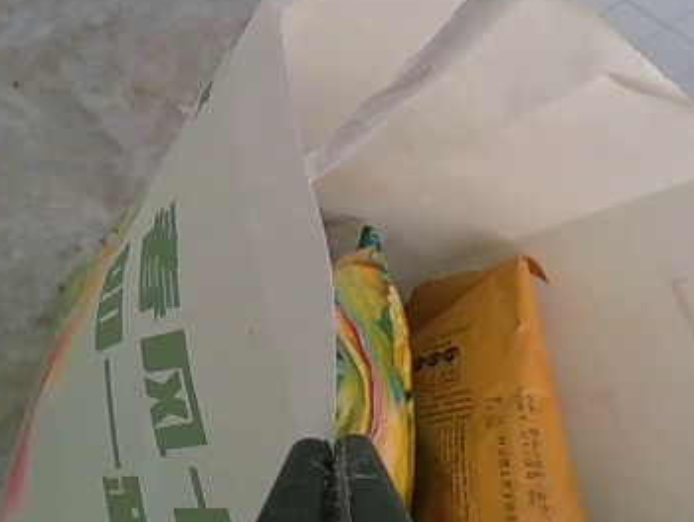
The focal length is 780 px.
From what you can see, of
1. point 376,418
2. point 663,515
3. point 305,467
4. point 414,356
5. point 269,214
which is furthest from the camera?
point 414,356

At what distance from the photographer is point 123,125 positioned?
1.266 ft

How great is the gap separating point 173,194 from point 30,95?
0.863 feet

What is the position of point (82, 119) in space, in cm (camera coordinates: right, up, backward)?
(-13.1, 7.0, -37.4)

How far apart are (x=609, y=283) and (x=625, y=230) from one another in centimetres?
1.8

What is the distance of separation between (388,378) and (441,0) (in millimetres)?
104

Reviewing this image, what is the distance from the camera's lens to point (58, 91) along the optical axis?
0.371 meters

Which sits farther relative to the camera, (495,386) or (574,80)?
(495,386)

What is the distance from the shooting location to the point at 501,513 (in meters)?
0.227

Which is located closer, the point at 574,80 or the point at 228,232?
the point at 228,232

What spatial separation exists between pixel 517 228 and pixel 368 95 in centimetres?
8.1

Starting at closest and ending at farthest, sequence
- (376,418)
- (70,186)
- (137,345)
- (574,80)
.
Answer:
1. (137,345)
2. (574,80)
3. (376,418)
4. (70,186)

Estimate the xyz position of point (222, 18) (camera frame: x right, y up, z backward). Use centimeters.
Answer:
(-7.3, 14.2, -44.4)

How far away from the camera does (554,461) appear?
228mm

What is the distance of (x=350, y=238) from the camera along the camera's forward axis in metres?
0.257

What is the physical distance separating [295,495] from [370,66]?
0.118 m

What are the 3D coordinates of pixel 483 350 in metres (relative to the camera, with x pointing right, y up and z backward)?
(0.042, -0.028, -0.246)

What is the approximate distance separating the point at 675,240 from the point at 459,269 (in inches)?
3.05

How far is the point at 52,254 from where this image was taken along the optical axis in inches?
13.60

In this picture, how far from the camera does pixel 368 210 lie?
0.251 m

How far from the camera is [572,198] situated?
0.726 ft

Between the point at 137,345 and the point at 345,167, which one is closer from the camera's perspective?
the point at 137,345

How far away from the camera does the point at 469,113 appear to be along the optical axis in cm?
19.3
